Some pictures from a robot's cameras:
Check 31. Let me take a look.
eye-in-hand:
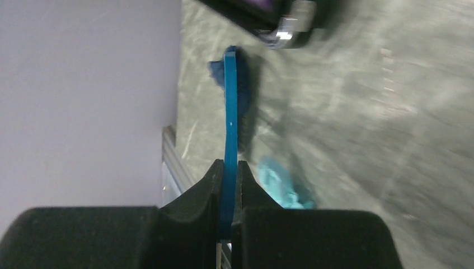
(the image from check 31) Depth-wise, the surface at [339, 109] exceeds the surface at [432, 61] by 4.2 cm.
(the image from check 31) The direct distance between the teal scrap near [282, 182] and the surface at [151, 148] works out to 33.1 cm.
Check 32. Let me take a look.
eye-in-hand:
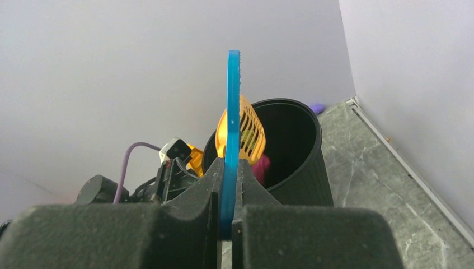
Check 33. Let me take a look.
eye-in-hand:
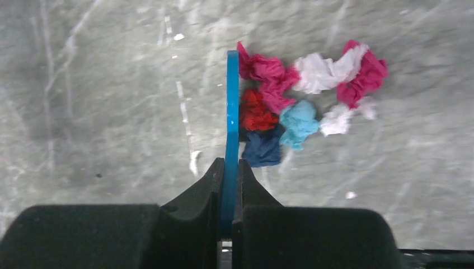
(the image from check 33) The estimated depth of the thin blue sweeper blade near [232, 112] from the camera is 15.3 cm.
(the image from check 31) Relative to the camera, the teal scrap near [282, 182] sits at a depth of 19.9 cm.
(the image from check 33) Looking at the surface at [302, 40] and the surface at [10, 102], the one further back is the surface at [10, 102].
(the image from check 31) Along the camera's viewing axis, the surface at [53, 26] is 27.4 cm out.
